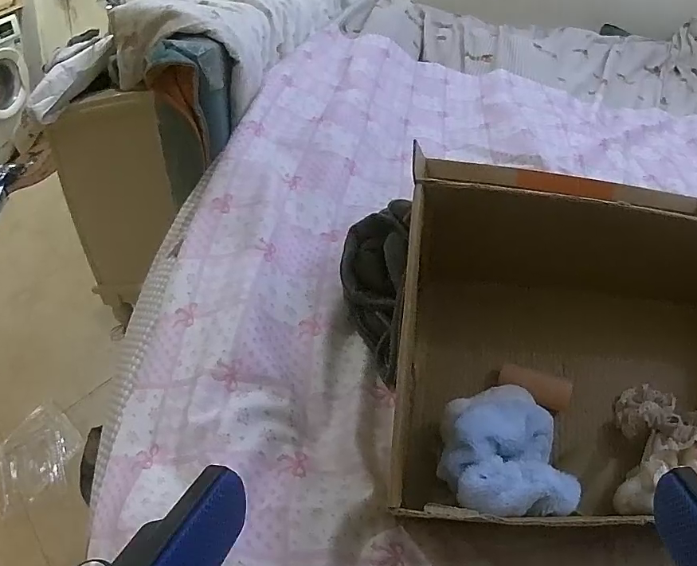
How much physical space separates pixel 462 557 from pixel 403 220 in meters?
0.249

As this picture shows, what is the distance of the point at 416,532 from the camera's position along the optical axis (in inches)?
10.23

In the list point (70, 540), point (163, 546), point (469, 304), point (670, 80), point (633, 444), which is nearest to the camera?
point (163, 546)

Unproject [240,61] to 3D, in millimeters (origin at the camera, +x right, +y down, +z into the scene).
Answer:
(-138, -263, 538)

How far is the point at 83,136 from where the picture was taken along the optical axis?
780 mm

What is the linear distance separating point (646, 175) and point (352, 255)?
492mm

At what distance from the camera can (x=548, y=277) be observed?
13.22 inches

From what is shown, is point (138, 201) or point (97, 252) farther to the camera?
point (97, 252)

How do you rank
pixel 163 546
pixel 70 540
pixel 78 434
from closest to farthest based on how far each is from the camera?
pixel 163 546 < pixel 70 540 < pixel 78 434

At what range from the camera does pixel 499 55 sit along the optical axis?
0.981 meters

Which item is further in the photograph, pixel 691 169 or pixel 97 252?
pixel 97 252

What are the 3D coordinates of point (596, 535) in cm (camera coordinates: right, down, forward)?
(14.4, 15.2, 23.9)

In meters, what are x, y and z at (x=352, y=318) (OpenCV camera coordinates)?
(0.003, 0.029, 0.396)

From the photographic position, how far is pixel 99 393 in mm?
989

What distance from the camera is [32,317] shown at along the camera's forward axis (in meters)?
1.206

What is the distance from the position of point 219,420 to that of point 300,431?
0.057 meters

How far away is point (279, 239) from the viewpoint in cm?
46.1

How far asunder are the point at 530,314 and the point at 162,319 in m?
0.307

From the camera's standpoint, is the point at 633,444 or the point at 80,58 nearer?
the point at 633,444

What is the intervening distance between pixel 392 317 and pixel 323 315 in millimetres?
61

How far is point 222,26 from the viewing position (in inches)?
20.21

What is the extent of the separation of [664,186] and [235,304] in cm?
58.5

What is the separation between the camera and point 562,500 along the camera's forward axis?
0.697 ft
